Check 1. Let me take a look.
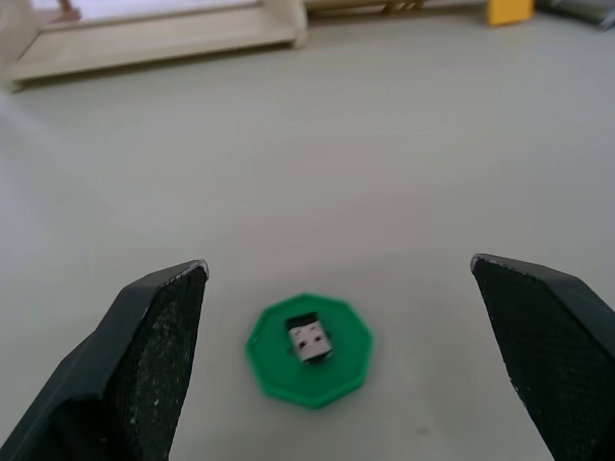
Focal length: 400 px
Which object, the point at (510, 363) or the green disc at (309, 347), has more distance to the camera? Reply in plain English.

Of the pair the point at (510, 363) and the green disc at (309, 347), the one farther out is the green disc at (309, 347).

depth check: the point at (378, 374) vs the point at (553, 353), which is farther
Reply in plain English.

Between the point at (378, 374) and the point at (553, 353), the object deeper in the scene is the point at (378, 374).

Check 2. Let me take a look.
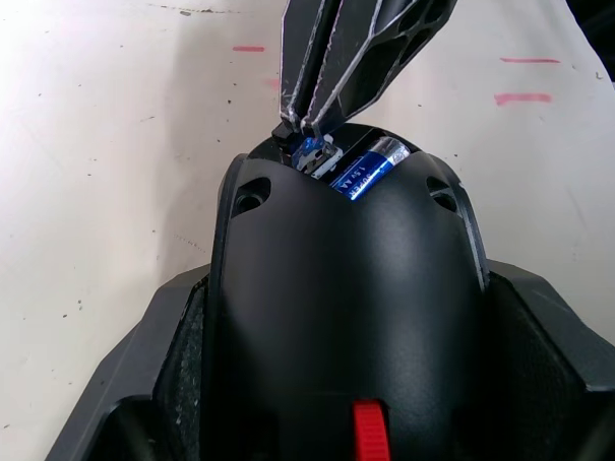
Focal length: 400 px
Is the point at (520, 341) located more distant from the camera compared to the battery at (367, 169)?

no

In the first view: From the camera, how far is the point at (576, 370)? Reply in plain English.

The z-distance from the camera to the point at (576, 370) is 66 mm.

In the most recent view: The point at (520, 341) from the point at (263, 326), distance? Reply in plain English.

distance from the point at (520, 341) to the point at (263, 326) is roughly 47 mm

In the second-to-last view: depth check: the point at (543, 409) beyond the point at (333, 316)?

no

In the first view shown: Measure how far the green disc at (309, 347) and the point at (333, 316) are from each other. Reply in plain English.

The point at (333, 316) lies at a distance from the green disc at (309, 347) of about 21 mm.

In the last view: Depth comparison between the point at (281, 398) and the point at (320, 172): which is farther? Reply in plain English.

For the point at (281, 398) versus the point at (320, 172), the deeper object is the point at (320, 172).

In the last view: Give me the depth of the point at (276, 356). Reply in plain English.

The point at (276, 356) has a depth from the camera of 71 mm.

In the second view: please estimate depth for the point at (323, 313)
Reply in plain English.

The estimated depth of the point at (323, 313) from the camera is 74 mm.

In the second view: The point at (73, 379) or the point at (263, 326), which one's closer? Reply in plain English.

Comparing the point at (263, 326) with the point at (73, 379), the nearer to the camera is the point at (263, 326).

